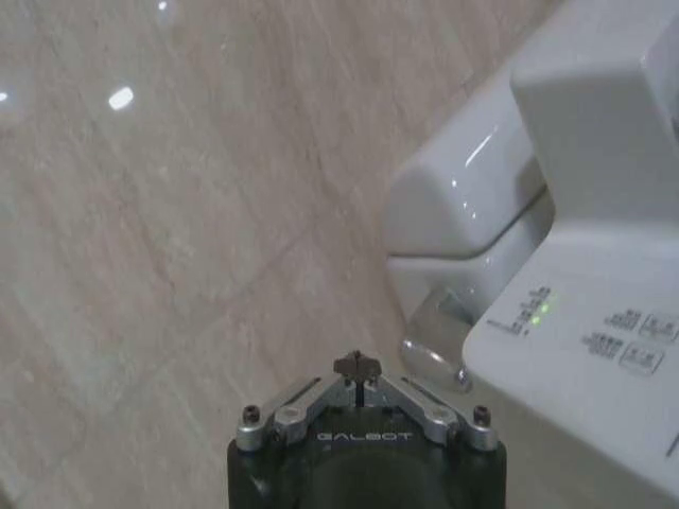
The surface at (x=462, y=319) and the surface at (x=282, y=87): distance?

259 millimeters

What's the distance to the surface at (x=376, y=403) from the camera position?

154 millimeters

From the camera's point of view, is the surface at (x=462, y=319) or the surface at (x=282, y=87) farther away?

The surface at (x=282, y=87)

